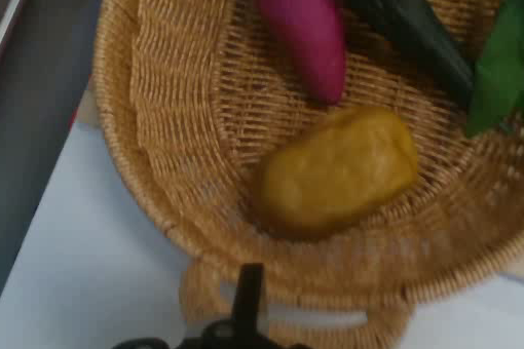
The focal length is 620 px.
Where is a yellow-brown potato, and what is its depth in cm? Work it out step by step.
Location: (345, 167)
Edge pixels: (260, 219), (407, 129)
Span in the image = √((407 - 260)² + (219 - 129)²) = 172 px
Actual span ≈ 9.3 cm
Distance = focal length × actual span / span in the image = 620 × 9.3 / 172 = 33.5 cm
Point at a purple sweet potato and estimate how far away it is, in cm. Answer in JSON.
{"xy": [296, 3], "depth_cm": 33.1}
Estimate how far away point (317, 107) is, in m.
0.374
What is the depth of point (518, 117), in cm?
34.4
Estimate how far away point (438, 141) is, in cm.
36.2
